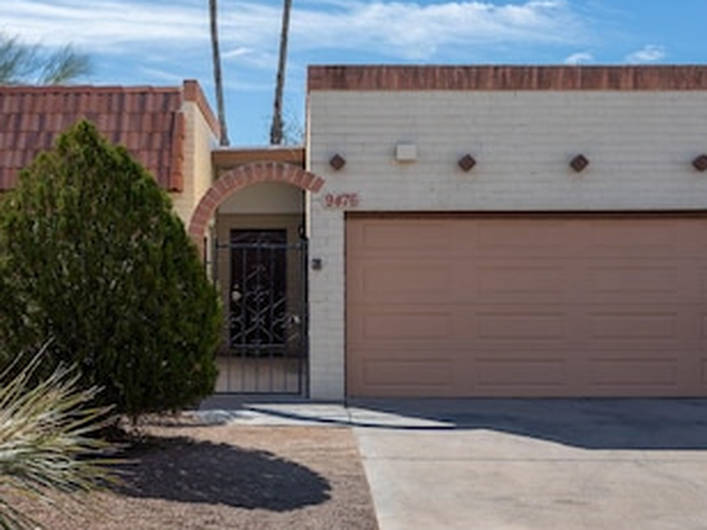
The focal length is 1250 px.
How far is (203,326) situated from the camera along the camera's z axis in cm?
1022

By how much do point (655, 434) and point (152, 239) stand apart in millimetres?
5377

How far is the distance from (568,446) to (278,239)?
33.8ft

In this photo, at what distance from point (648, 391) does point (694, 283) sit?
139 centimetres

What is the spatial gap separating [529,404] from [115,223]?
20.0 feet

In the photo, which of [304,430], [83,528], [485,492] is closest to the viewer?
[83,528]

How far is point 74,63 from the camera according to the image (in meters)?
32.6

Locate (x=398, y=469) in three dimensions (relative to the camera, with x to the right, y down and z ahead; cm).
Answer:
(36, 166, 1019)

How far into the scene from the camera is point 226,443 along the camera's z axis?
10.6m

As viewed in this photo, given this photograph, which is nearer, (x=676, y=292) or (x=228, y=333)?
(x=676, y=292)

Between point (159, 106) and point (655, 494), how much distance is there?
10.3 metres

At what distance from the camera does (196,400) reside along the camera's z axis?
10.3 m

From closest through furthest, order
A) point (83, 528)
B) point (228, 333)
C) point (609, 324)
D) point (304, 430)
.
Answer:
point (83, 528) → point (304, 430) → point (609, 324) → point (228, 333)

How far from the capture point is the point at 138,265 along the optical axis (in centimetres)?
984

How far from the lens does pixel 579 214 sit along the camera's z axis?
48.9ft

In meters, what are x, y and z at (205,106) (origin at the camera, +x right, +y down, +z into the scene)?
(-2.26, -2.42, 19.05)

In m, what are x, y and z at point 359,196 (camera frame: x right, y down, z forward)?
(0.07, -0.81, 14.67)

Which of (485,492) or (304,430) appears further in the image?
(304,430)

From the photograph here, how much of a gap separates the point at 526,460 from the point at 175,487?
11.2 feet

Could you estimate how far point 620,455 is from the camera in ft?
36.3

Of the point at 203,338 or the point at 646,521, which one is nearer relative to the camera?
the point at 646,521

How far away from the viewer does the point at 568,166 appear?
1473 centimetres

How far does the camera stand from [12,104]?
17.5m
